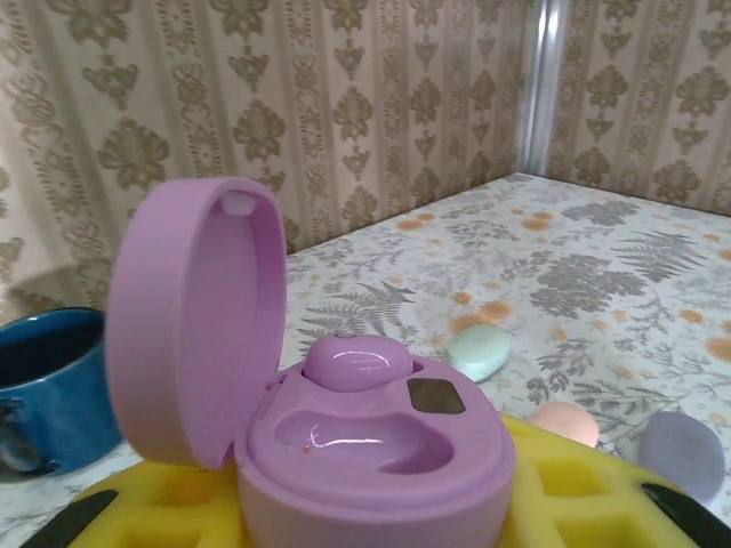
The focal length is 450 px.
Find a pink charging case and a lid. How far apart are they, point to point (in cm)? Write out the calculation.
Pink charging case: at (369, 445), depth: about 6.6 cm
Lid: at (222, 308), depth: about 7.9 cm
Offset across the image: about 3.3 cm
Depth offset = 7.9 - 6.6 = 1.3 cm
Distance = sqrt(offset across the image^2 + depth offset^2) = sqrt(3.3^2 + 1.3^2) = 3.5 cm
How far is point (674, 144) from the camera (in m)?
0.706
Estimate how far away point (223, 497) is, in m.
0.060
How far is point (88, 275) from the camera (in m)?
0.460
